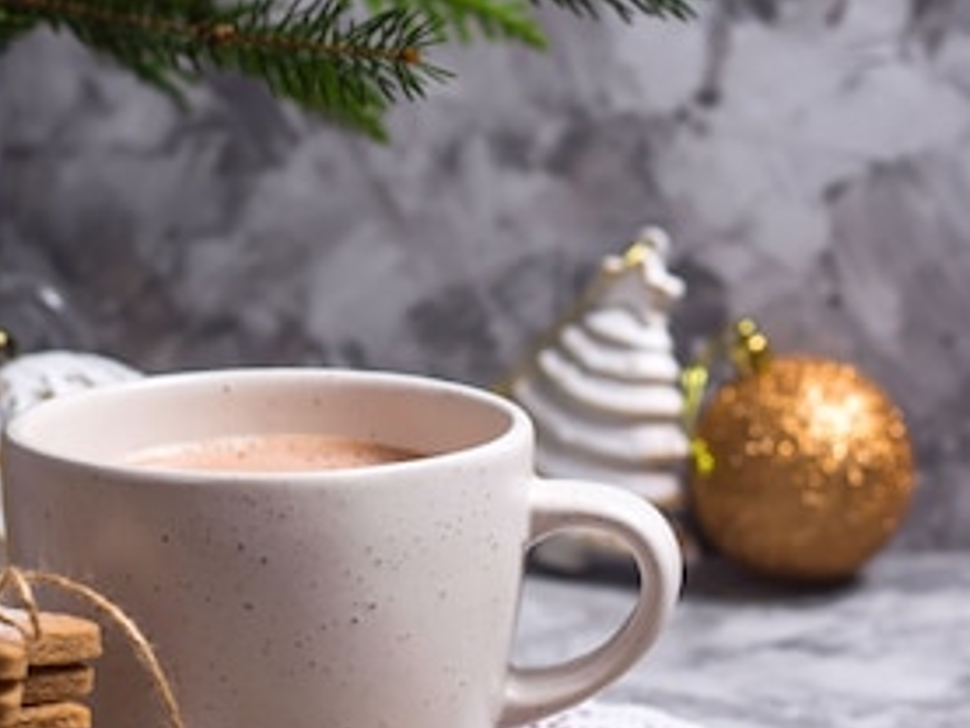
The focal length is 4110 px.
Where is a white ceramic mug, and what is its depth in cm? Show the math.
Position in the image: (306, 600)
Edge pixels: (12, 558), (656, 628)
Apparent size = sqrt((656 - 12)**2 + (628 - 558)**2) = 648 px
True size ~ 11.7 cm
Distance = focal length * true size / apparent size = 4110 * 11.7 / 648 = 74.2 cm
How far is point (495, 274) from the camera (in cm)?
106.3
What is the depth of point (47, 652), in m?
0.717
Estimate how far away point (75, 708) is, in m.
0.723
